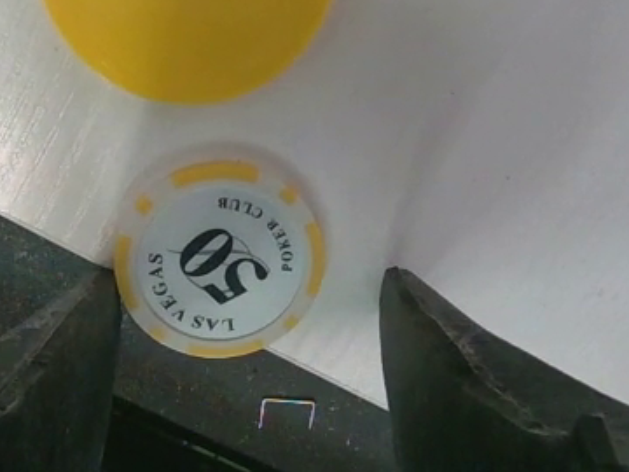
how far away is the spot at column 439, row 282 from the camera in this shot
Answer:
about 156 mm
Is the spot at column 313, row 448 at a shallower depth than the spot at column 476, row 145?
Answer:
no
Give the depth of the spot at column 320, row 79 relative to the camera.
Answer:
about 135 mm
